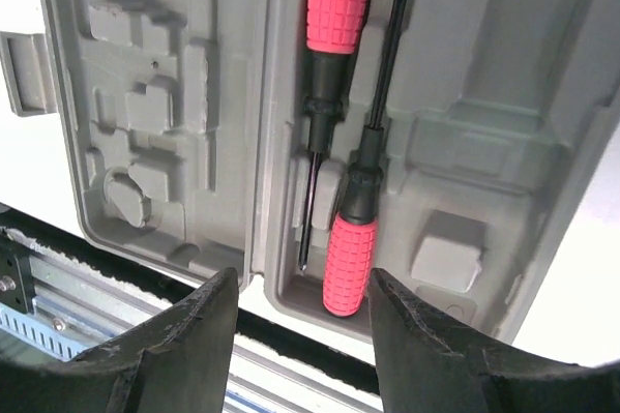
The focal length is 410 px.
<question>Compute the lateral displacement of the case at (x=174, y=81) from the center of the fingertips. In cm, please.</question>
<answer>6.3cm to the left, roughly.</answer>
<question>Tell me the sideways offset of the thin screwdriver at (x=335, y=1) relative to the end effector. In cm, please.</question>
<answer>About 1.3cm to the right, I think.</answer>
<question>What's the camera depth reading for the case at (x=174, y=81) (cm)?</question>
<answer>Roughly 19.8cm from the viewpoint.</answer>
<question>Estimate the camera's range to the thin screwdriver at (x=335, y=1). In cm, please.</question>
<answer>It's 14.7cm away.</answer>
